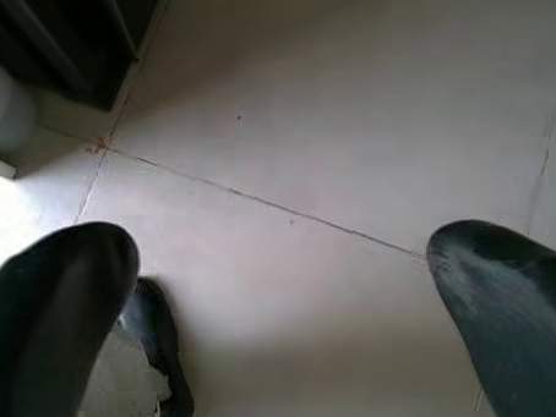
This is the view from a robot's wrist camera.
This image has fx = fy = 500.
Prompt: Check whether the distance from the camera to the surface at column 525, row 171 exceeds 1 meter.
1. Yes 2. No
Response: 2. No

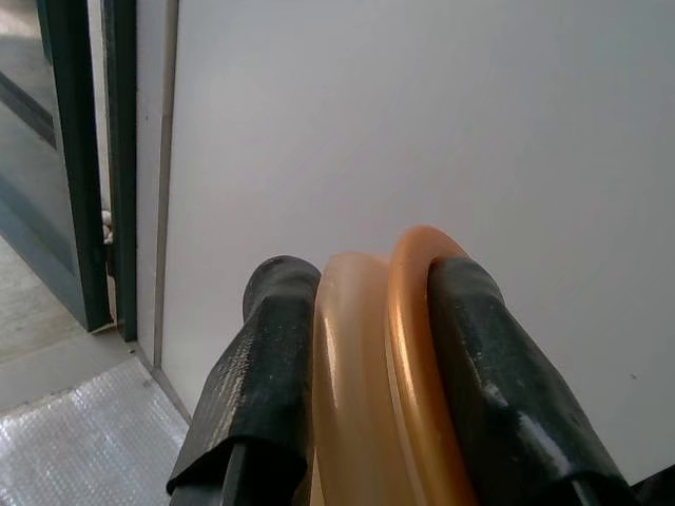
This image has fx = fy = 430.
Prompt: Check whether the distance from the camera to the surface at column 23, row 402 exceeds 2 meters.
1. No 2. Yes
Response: 1. No

